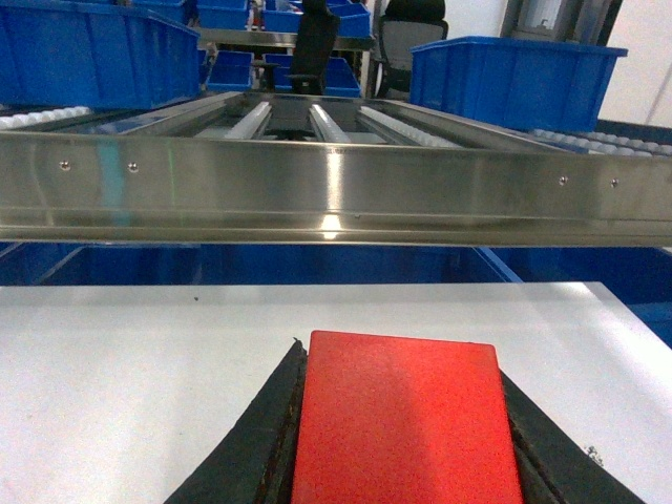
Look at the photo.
Depth estimate for the spot at 575,306, please. [centimeters] Use a full sentence.
The spot at 575,306 has a depth from the camera of 51.1cm.
whether the spot at 80,432 is farther from the viewer than the red magnetic block at pixel 401,425
Answer yes or no.
Yes.
What's the distance from my viewpoint to the spot at 62,184? [centimeters] Use a full sentence.
The z-distance from the camera to the spot at 62,184 is 37.1cm.
Where along the depth axis is the spot at 500,124, counting from the camera? [centimeters] Tell me briefly.
From the lens, the spot at 500,124 is about 91.8cm away.
Estimate how far the red magnetic block at pixel 401,425 lies from the spot at 62,184 in the physical scene. [centimeters] Use a full sentence.
Measured point to point, the spot at 62,184 and the red magnetic block at pixel 401,425 are 40.9cm apart.
